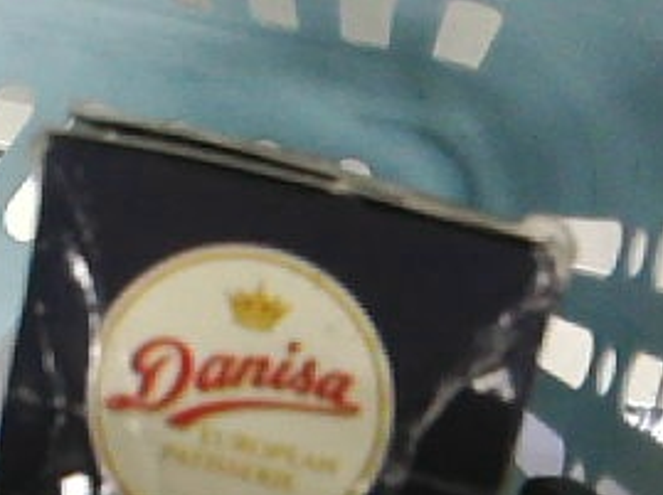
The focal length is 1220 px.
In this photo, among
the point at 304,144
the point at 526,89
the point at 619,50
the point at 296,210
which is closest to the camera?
the point at 296,210

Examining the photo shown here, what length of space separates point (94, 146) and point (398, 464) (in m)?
0.03

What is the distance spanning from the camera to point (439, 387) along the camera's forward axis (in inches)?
3.58

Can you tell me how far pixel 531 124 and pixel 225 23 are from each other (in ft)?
0.19

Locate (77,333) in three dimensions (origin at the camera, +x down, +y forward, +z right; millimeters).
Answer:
(7, 92, -19)

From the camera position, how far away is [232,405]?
0.09 metres

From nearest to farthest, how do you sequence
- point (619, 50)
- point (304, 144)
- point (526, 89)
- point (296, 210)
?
point (296, 210) < point (619, 50) < point (526, 89) < point (304, 144)

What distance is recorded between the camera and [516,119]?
0.22 meters

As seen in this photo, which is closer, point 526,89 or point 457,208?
point 457,208

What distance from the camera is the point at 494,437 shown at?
0.09m

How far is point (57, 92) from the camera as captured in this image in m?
0.24

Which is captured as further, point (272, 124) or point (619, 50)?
point (272, 124)

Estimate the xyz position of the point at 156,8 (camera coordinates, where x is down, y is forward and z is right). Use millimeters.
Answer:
(-45, 225, -32)

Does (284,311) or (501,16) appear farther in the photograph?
(501,16)

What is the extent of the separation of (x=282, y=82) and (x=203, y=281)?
14.7cm

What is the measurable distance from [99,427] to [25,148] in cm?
16.1

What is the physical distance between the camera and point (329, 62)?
0.755 feet

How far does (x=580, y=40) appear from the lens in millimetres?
167

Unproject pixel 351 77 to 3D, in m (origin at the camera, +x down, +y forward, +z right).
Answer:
(-0.032, 0.231, 0.004)

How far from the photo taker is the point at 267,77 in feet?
0.77

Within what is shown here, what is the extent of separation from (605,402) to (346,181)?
3.92 inches

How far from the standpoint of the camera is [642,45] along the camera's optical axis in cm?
15.0
